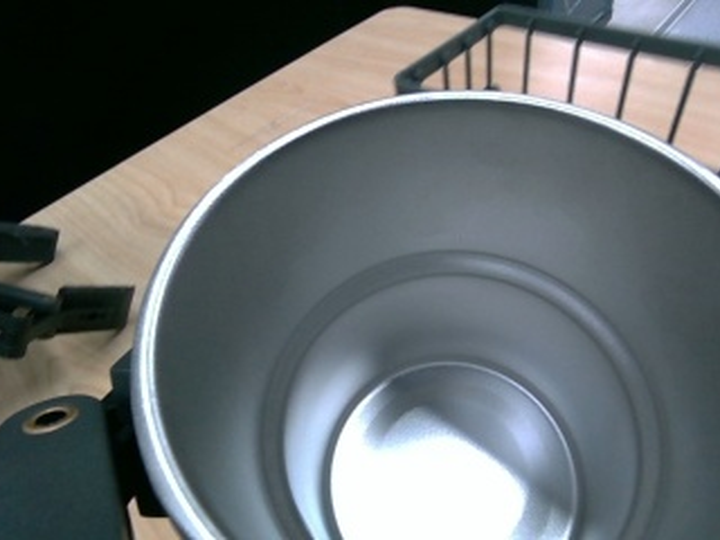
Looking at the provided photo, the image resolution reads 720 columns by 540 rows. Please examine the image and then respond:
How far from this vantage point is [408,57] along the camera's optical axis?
0.459 metres

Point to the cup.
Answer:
(491, 327)

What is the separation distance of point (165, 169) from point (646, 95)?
37.6cm

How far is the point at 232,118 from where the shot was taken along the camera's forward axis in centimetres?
43.3

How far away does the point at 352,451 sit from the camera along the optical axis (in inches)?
4.37

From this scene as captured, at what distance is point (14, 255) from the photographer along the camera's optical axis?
315 mm

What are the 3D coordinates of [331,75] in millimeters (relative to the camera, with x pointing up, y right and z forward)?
(181, -25, 458)

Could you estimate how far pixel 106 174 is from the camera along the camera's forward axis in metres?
0.404

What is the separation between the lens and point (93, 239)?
349 millimetres

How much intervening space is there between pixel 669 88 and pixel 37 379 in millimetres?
461

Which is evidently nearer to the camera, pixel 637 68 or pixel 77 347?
pixel 77 347

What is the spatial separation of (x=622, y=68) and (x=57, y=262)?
44.8 centimetres

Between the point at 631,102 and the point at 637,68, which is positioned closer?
the point at 631,102

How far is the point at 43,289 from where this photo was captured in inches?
12.72

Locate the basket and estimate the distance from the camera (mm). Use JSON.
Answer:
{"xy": [660, 77], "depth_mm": 367}

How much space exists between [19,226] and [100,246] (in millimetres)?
44

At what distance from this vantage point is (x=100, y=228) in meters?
0.357

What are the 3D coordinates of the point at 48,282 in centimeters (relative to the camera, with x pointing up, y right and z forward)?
(-0.8, -19.6, 32.7)
